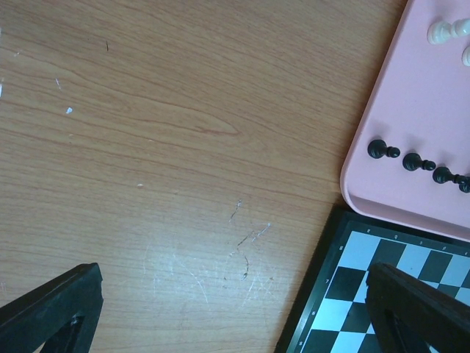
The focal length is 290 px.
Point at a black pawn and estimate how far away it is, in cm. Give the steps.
Pixel: (377, 148)
Endpoints: (368, 149), (398, 149)
Apparent size = 398 - 368 = 30 px
Real size ≈ 2.2 cm
Distance = focal length × real size / apparent size = 290 × 2.2 / 30 = 21.3 cm
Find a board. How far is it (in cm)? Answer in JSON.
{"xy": [328, 320], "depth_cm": 25.4}
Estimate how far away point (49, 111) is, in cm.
16.9
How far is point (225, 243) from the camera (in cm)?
22.4
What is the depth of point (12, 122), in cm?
16.6
